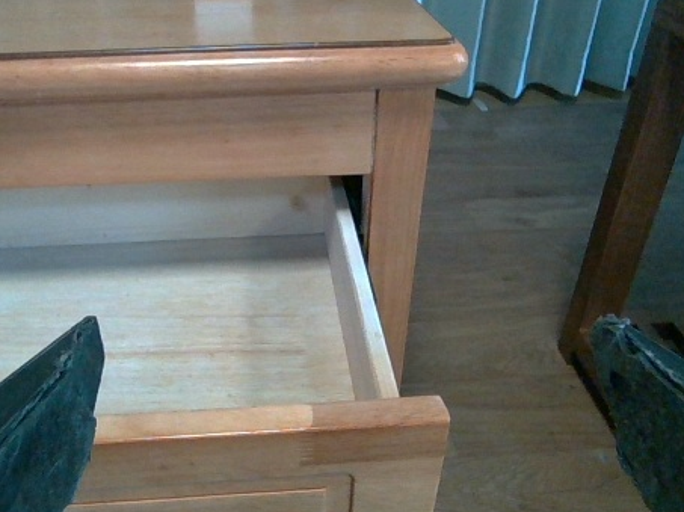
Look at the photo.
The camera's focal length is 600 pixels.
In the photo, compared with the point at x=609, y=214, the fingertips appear lower.
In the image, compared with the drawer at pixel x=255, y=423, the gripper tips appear higher.
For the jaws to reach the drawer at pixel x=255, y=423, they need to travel 2.1 centimeters left, 12.5 centimeters down and 8.4 centimeters forward.
